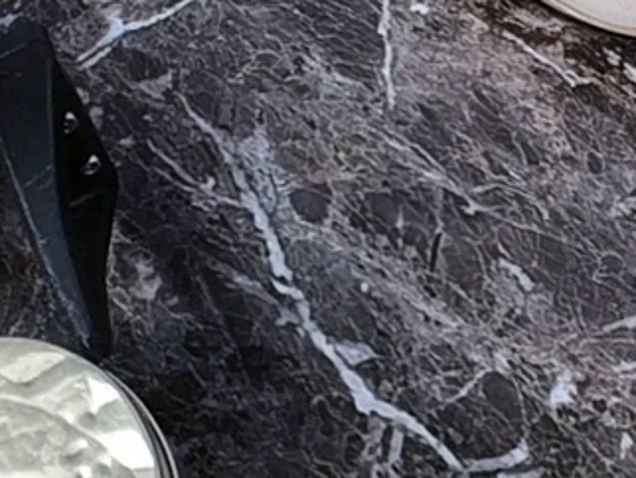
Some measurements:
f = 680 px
[request] what depth is the spot at (403,232) at
I need it in centimetres. Format: JSON
[reply] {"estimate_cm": 24.9}
[request] Estimate the true distance between the spot at (267,87) and the spot at (561,318). I need it in centimetres. Format: JSON
[reply] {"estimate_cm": 14.9}
[request] Given the spot at (561,318) and the spot at (267,87), return the one farther from the camera. Format: JSON
[reply] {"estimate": "spot at (267,87)"}
[request] I need to know which is nearer the camera, the spot at (336,281) or the spot at (109,449). Format: JSON
[reply] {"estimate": "spot at (109,449)"}
[request] How much distance separates the camera from the spot at (461,382)? I need it in centimetres. Format: JSON
[reply] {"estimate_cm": 22.5}
[request] I'm checking: the spot at (396,311) further than 10 centimeters from the camera? Format: JSON
[reply] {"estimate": true}
[request] how far away is the spot at (109,449) from the spot at (336,281)
I need it in centimetres. Format: JSON
[reply] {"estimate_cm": 11.4}
[request] Let me check the distance from the spot at (403,232) to the spot at (396,311). I need it in centimetres. Format: JSON
[reply] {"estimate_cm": 3.1}
